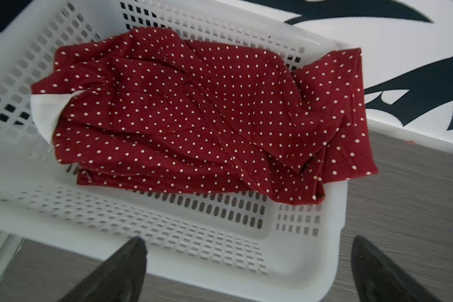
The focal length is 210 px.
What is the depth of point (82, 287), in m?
0.065
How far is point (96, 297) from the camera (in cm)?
6.6
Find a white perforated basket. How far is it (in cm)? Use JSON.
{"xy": [236, 244], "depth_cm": 22.8}
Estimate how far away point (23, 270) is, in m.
0.229
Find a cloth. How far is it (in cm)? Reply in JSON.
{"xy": [190, 116], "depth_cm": 28.9}
